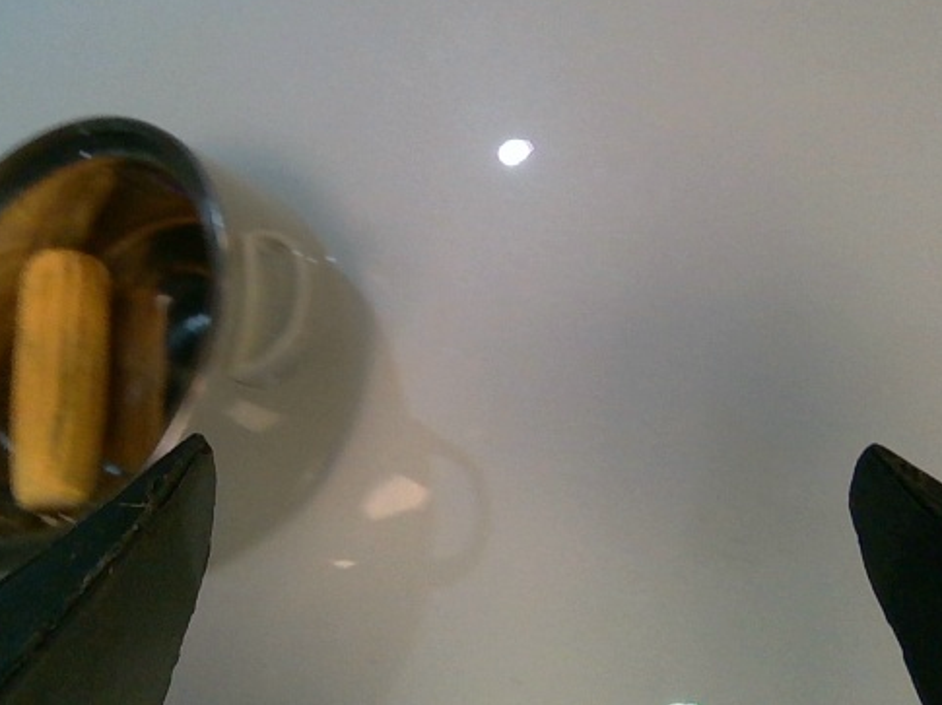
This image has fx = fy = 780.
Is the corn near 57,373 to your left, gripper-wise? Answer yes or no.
Yes.
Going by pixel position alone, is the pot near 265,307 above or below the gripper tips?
Above.
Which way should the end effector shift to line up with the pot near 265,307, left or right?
Left.
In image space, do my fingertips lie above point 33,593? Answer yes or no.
Yes.
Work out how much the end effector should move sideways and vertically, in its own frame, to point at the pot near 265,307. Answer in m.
Left by 0.104 m; down by 0.117 m.
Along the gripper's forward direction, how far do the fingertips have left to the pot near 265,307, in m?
0.234 m.
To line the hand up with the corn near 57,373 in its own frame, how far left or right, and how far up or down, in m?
Left by 0.238 m; down by 0.182 m.
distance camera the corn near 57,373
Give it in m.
0.427 m.
